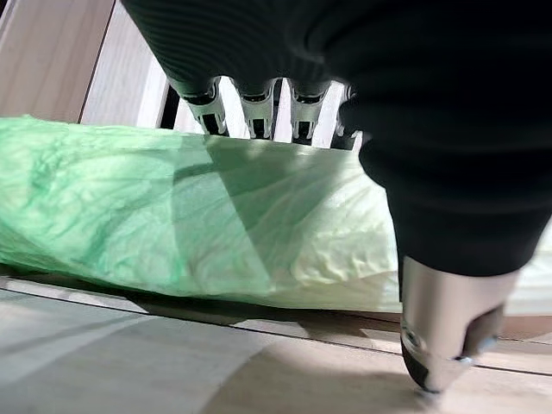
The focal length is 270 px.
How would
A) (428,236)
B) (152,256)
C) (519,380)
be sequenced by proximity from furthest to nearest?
(152,256) > (519,380) > (428,236)

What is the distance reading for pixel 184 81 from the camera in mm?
99

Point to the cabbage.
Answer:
(199, 224)

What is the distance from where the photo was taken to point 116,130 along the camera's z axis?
12.8 cm

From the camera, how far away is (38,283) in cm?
12.0

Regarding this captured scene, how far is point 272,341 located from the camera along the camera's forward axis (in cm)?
9.7

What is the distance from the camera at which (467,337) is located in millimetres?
68

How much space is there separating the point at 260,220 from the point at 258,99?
0.053 m

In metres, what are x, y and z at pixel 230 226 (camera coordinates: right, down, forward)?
(-0.022, 0.001, 0.115)

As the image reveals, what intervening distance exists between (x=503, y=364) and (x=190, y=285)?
0.122 meters

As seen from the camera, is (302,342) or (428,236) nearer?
(428,236)

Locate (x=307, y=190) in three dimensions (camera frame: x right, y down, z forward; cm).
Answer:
(1.1, -1.4, 11.7)

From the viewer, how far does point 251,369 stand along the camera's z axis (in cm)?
7.7

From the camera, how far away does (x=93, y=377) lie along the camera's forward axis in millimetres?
61

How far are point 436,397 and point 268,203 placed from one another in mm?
86

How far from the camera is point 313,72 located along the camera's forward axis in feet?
0.279

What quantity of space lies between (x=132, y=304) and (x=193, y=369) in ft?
0.213

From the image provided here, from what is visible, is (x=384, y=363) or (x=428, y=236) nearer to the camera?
(x=428, y=236)
